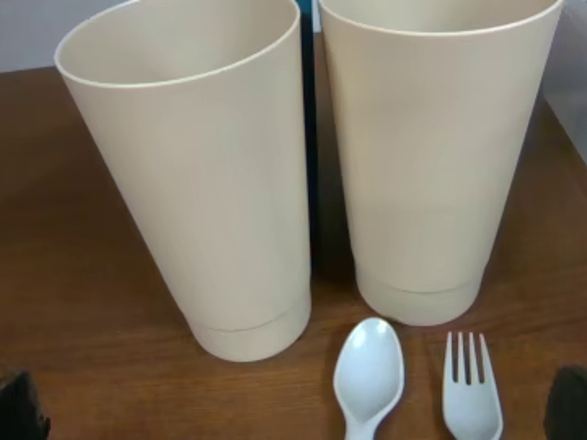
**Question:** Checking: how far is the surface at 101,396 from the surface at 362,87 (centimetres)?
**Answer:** The surface at 101,396 and the surface at 362,87 are 20.3 centimetres apart.

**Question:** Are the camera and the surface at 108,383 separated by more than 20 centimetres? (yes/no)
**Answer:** yes

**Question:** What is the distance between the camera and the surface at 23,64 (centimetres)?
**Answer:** The distance from the camera to the surface at 23,64 is 61.2 centimetres.

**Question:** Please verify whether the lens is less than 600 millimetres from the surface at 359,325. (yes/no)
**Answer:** yes

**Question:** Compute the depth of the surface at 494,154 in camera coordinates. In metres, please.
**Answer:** From where the picture was taken, the surface at 494,154 is about 0.207 metres away.

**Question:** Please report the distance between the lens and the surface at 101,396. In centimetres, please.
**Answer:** The camera is separated from the surface at 101,396 by 27.4 centimetres.

